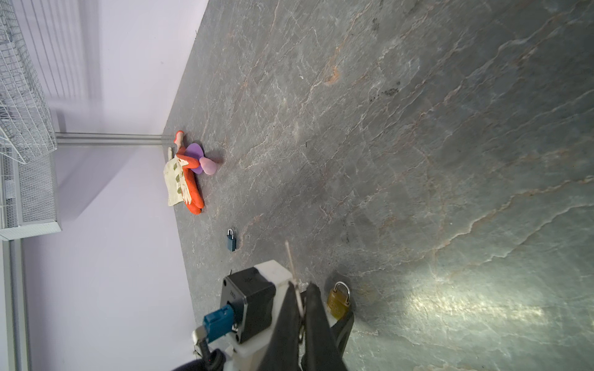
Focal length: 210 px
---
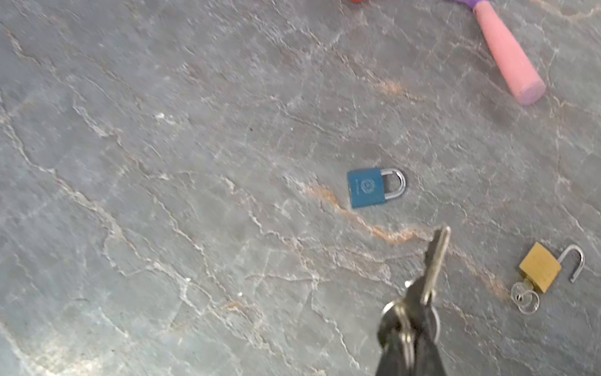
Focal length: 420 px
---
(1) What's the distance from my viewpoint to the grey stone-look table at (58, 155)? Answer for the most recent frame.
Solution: 33.4 cm.
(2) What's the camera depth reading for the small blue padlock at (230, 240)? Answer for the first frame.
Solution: 42.0 cm.
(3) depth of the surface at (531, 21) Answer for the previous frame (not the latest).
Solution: 11.9 cm.
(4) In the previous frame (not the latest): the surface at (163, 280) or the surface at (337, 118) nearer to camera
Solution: The surface at (337, 118).
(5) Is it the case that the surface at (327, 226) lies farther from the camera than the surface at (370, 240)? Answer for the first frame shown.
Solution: Yes.
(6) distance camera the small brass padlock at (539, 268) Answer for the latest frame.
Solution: 28.3 cm.
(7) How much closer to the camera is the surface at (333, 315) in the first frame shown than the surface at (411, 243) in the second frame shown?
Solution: 6.7 cm.
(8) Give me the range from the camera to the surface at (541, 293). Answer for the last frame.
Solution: 28.3 cm.
